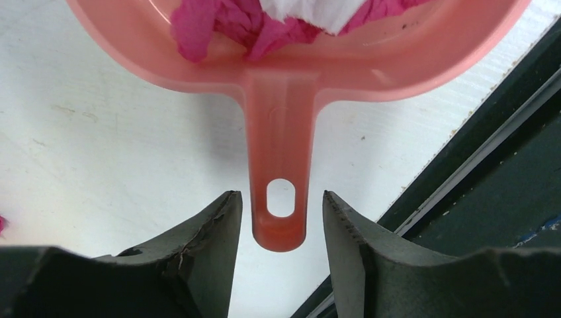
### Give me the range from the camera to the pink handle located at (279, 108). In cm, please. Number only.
10.9

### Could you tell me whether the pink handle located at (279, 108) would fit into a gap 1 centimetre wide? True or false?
False

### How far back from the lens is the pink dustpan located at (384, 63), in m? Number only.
0.113

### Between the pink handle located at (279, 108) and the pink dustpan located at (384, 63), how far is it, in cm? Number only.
4.5

